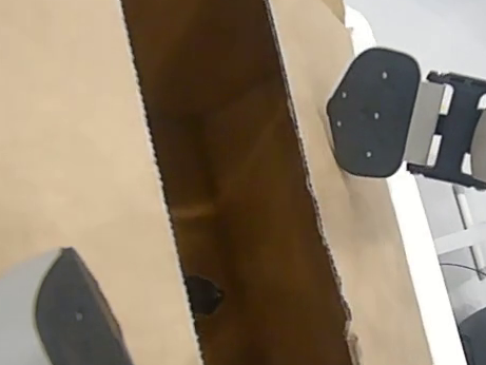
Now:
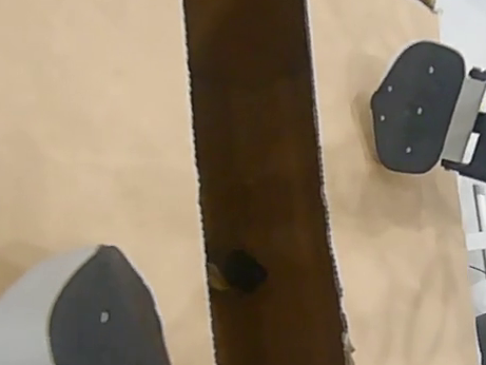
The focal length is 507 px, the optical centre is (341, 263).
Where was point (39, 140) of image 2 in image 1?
out of view
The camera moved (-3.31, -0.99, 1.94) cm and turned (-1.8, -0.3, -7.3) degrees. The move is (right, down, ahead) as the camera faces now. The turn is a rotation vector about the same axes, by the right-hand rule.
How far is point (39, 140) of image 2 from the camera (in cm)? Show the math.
Same point in image 1: out of view, so can't triangulate
Estimated depth: about 10.4 cm
